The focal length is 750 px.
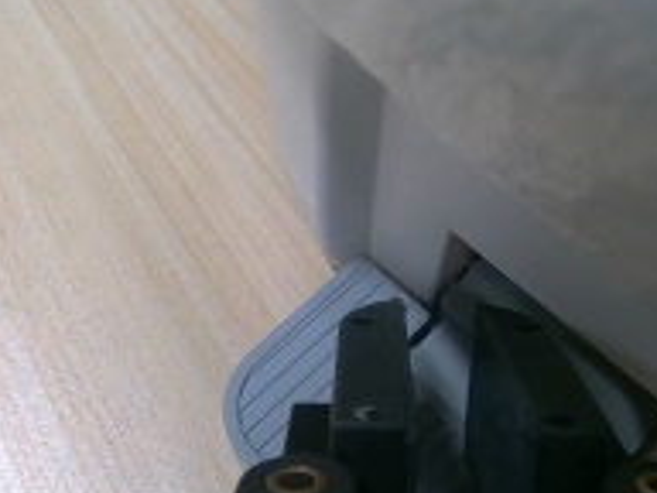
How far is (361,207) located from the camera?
93 millimetres

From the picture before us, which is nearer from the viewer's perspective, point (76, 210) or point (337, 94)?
point (337, 94)

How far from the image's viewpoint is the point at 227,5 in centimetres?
17.0

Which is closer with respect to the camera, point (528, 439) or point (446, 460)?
point (528, 439)

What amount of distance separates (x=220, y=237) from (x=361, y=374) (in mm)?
67

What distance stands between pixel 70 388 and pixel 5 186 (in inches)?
1.73

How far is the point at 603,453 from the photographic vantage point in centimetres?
6.6

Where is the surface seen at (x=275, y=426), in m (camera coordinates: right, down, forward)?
(-0.006, 0.022, 0.091)

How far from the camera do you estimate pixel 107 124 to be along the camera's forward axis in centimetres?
15.2

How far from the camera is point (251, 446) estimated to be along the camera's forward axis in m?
0.090

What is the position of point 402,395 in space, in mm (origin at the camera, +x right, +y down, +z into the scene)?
(7, 15, 74)

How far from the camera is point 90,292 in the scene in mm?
132

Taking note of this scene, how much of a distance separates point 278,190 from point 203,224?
0.052 ft

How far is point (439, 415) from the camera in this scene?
0.319 ft

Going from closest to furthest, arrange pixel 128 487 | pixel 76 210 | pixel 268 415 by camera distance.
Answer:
pixel 268 415 → pixel 128 487 → pixel 76 210

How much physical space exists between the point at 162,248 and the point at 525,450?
0.282ft

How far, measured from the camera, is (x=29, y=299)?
0.131m
